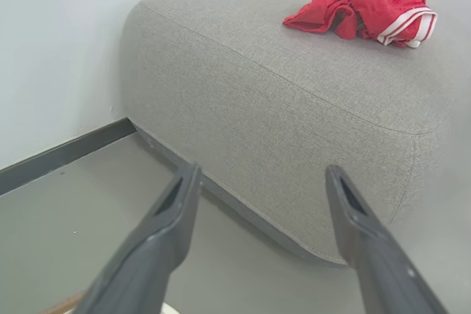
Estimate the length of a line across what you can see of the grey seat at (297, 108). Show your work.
Real size: about 49.9 cm
Opposite edges: (120, 57), (439, 150)
Size in pixels = sqrt((439 - 120)^2 + (150 - 57)^2) = 332 px
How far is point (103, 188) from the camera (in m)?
0.582
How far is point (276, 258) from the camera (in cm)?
55.0
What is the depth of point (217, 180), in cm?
49.6
